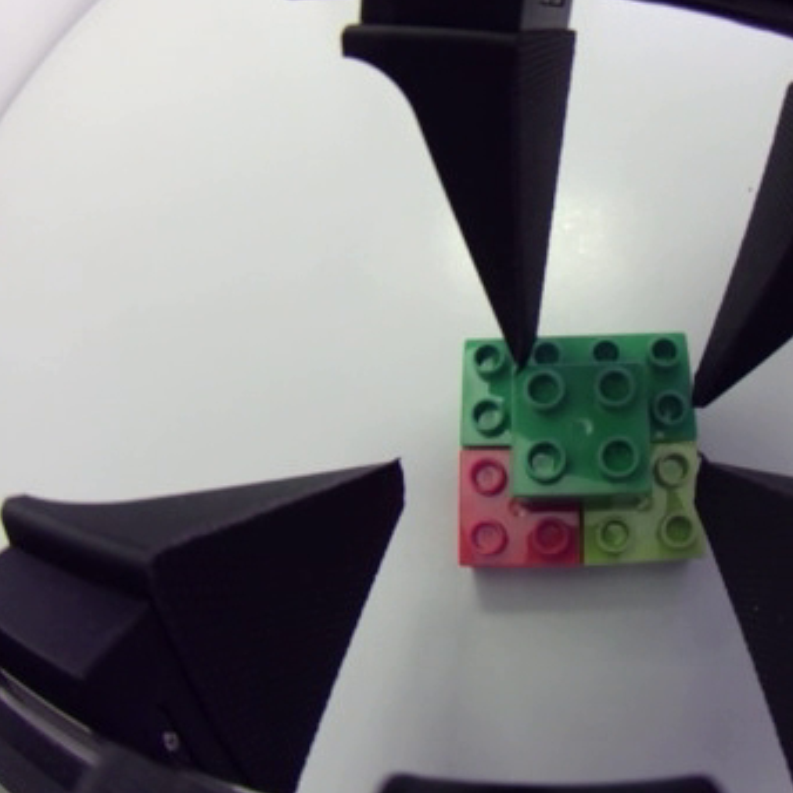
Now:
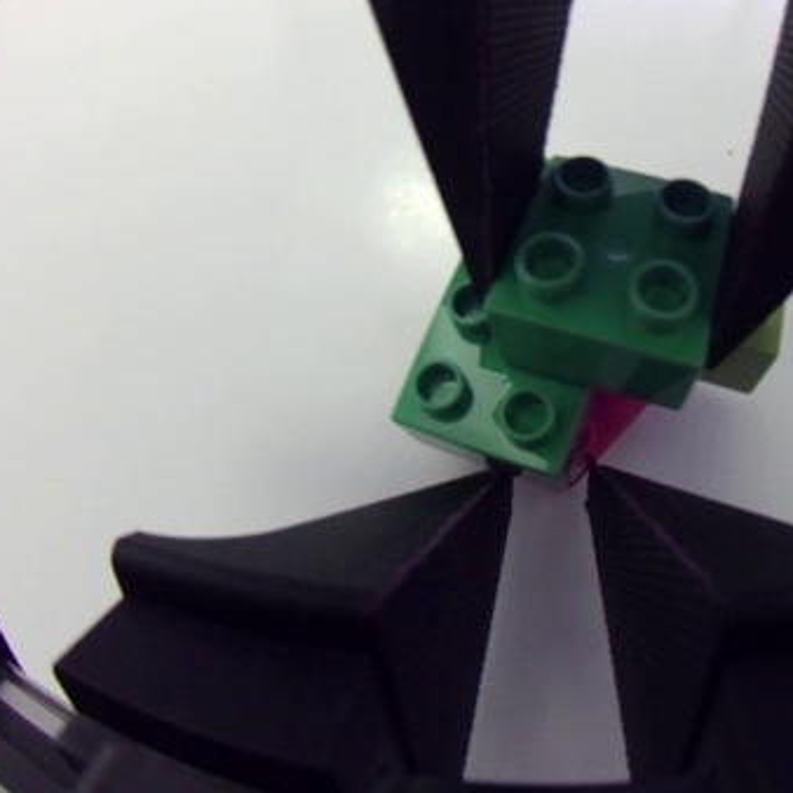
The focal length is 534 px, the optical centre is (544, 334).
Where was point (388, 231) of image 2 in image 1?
[449, 277]
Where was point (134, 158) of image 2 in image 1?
[221, 214]
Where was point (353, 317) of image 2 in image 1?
[420, 351]
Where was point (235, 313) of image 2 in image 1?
[320, 348]
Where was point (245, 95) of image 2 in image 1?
[318, 157]
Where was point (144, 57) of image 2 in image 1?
[220, 120]
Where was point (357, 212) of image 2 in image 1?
[422, 261]
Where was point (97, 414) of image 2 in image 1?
[197, 433]
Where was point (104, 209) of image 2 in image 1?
[196, 259]
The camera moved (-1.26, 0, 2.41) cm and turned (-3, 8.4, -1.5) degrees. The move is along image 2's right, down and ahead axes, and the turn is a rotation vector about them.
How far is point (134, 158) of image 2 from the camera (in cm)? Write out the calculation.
In image 1: (221, 214)
Lens distortion: too large to triangulate
Depth ≈ 15.1 cm
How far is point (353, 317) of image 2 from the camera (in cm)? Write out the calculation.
In image 1: (420, 351)
Lens distortion: too large to triangulate
Depth ≈ 13.8 cm
